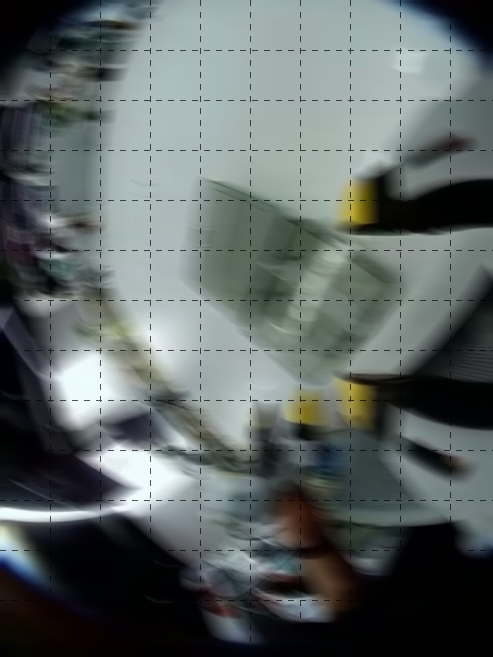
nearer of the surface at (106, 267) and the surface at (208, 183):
The surface at (208, 183).
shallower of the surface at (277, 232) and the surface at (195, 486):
The surface at (277, 232).
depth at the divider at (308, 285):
206 mm.
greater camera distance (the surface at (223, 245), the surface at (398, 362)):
The surface at (223, 245).
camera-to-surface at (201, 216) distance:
257 mm.
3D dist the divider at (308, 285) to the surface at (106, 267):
1121 mm.
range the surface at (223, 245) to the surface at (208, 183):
87 mm.
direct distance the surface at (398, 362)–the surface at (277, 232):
200 mm.
